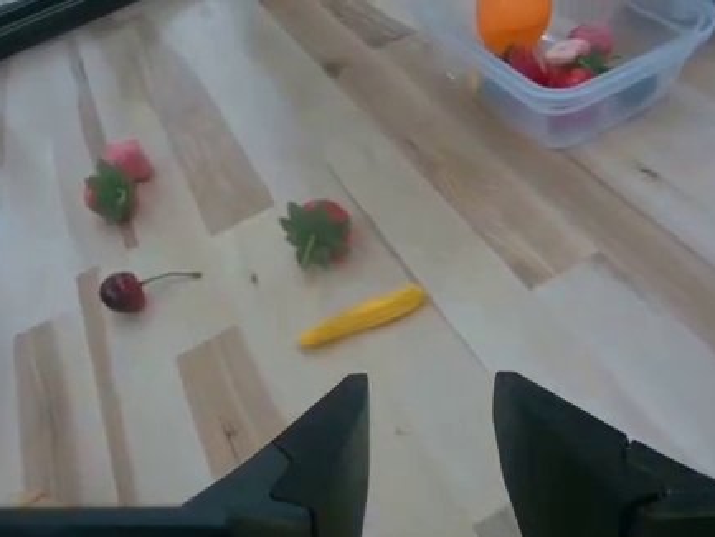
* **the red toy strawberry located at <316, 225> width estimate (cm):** 3.4
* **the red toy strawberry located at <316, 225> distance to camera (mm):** 288
